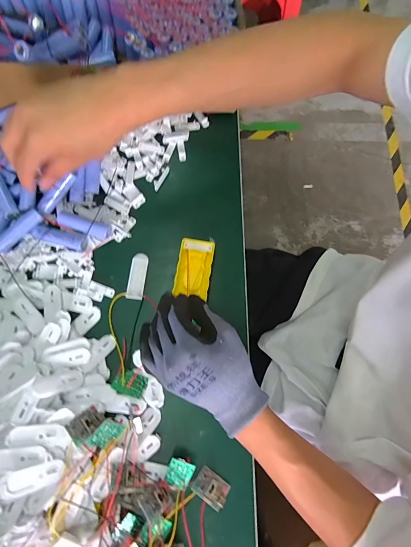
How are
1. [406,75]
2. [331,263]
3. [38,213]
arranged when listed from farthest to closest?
[331,263]
[38,213]
[406,75]

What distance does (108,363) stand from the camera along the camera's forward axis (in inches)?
13.70

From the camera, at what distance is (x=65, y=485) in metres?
0.28

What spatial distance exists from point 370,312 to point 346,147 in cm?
120.8

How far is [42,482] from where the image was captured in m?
0.28

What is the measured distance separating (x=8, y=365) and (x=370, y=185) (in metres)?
1.42

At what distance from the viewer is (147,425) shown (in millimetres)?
331

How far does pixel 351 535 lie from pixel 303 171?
49.04 inches

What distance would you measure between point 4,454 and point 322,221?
1.22m

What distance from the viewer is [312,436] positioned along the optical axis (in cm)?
41.3

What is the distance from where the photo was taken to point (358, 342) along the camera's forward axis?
35.7 centimetres

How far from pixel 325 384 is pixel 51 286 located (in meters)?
0.39

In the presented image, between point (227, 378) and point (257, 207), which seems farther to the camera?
point (257, 207)

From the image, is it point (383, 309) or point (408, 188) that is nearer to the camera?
point (383, 309)

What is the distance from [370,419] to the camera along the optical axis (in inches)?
14.29

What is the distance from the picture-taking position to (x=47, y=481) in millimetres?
279

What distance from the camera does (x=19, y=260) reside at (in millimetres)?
366

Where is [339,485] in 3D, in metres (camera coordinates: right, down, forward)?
(0.136, 0.216, 0.302)

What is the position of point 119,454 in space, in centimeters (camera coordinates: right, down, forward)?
(-9.1, 19.2, 31.4)

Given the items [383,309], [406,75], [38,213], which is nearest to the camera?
[406,75]

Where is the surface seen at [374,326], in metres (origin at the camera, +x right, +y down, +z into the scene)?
(0.194, 0.062, 0.342)

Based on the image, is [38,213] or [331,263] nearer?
[38,213]

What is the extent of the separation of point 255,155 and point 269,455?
47.46 inches
